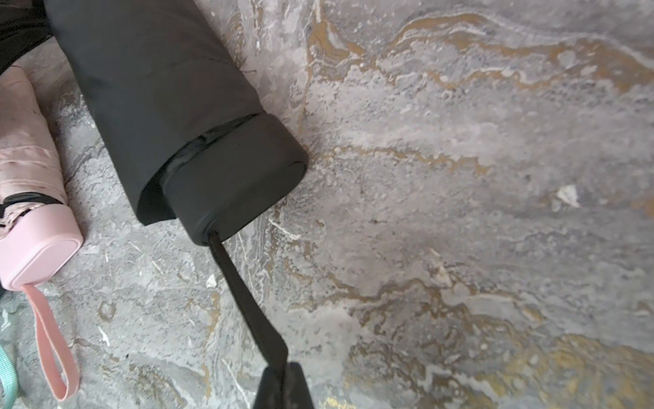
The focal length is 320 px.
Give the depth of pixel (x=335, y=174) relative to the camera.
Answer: That's 14.2 cm.
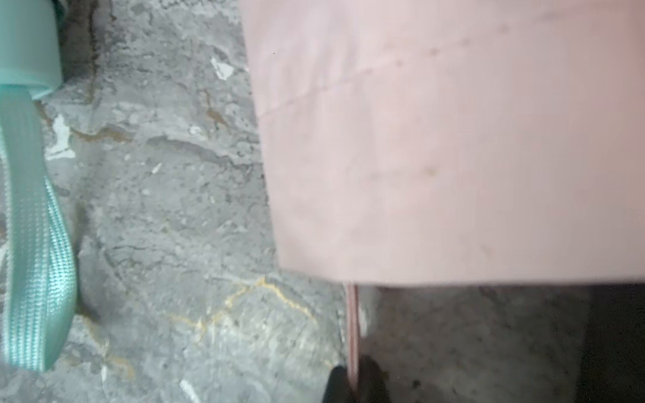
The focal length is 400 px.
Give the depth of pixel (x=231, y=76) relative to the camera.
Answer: That's 10.9 cm.
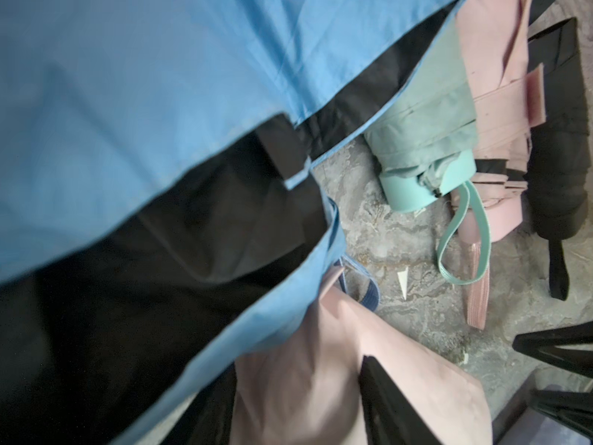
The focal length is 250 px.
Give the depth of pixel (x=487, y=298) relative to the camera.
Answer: That's 18.5 cm.
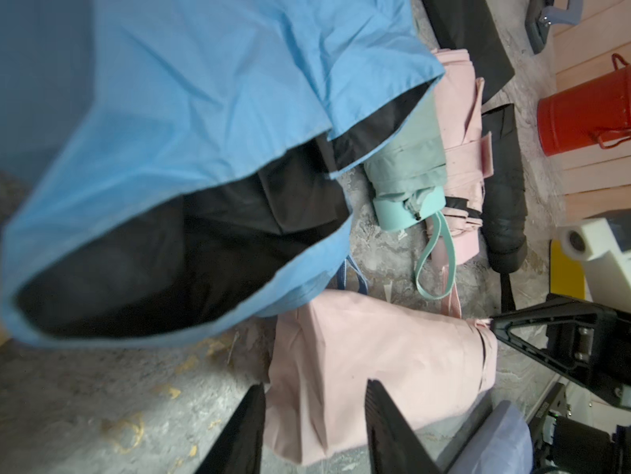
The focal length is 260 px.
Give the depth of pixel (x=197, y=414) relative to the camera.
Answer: That's 12.1 cm.
